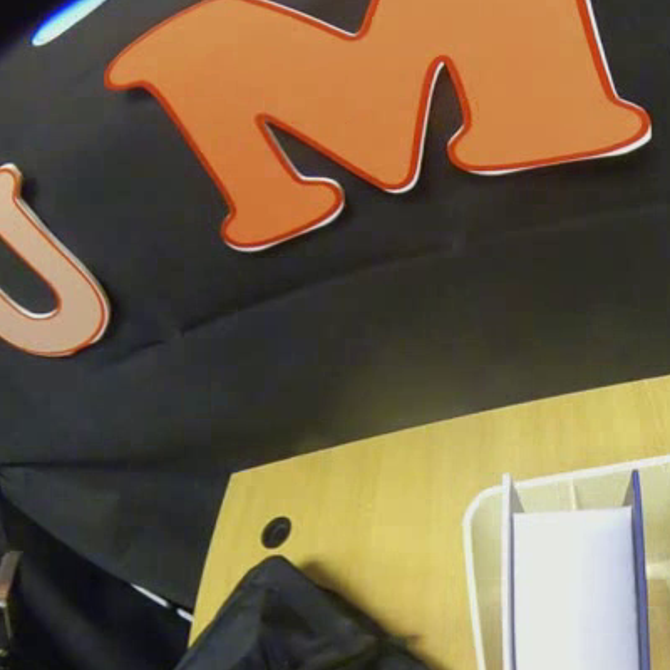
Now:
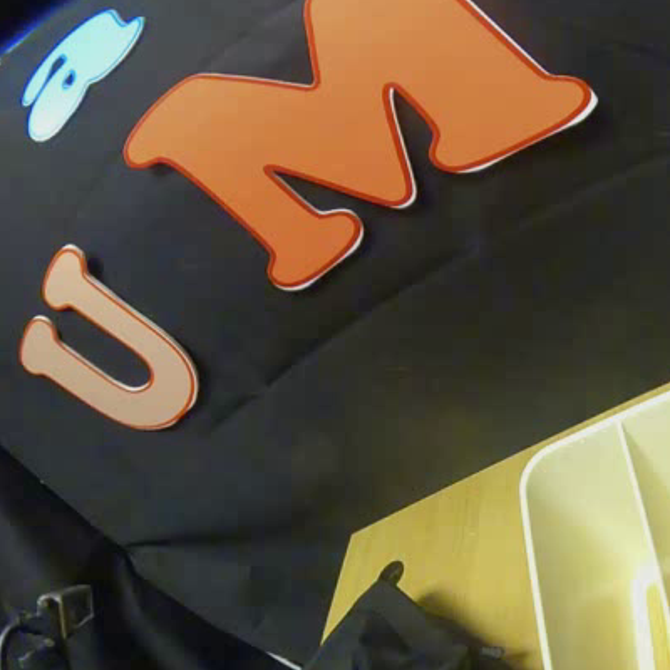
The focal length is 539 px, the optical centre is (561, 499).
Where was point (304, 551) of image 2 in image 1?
[179, 486]
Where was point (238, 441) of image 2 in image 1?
[135, 378]
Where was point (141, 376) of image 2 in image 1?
[47, 304]
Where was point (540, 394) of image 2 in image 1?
[459, 382]
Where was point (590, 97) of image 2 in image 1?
[645, 132]
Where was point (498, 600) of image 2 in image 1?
[392, 585]
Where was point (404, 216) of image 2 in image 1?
[393, 201]
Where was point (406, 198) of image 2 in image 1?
[403, 184]
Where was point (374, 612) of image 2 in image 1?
[270, 588]
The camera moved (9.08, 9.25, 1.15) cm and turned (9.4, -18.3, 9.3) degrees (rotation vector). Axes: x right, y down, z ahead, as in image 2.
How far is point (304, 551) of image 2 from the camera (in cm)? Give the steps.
Same point in image 1: (179, 486)
Lens distortion: too large to triangulate
Estimated depth ≈ 87.4 cm
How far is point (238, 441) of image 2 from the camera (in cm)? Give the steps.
Same point in image 1: (135, 378)
Lens distortion: too large to triangulate
Estimated depth ≈ 62.3 cm
